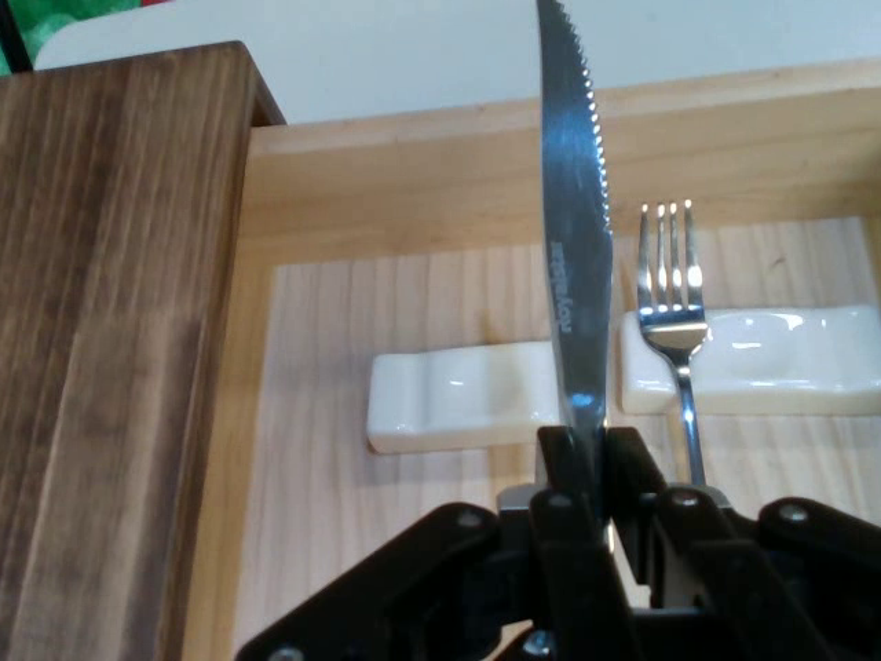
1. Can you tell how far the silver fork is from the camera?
35.5 cm.
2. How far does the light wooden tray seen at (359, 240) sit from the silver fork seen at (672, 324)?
15.6 cm.
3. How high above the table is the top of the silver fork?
4.0 cm.
